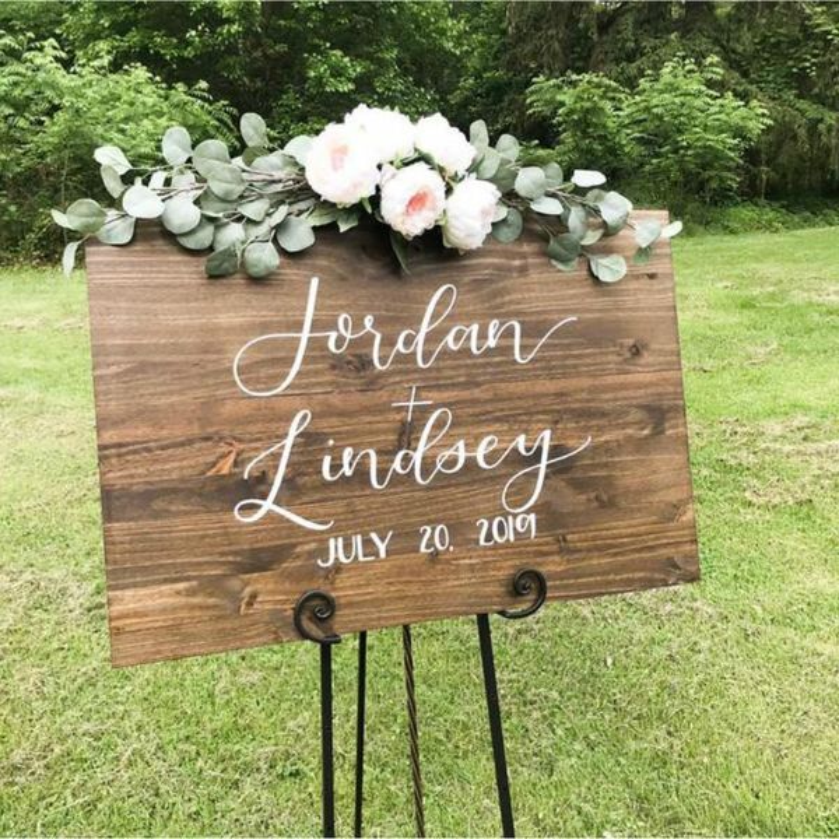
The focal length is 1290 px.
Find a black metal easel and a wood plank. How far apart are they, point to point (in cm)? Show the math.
Black metal easel: pixel (325, 638), depth ≈ 189.0 cm
Wood plank: pixel (365, 410), depth ≈ 192.6 cm
Offset across the image ≈ 33.9 cm
Depth offset = 192.6 - 189.0 = 3.6 cm
Total distance = √(offset across the image² + depth offset²) = √(33.9² + 3.6²) = 34.1 cm
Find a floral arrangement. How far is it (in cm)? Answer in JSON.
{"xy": [354, 189], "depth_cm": 185.3}
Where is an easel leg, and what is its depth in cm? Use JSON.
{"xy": [411, 732], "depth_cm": 216.5}
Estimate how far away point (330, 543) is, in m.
1.909
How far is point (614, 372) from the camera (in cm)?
205.6
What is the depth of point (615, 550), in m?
2.053
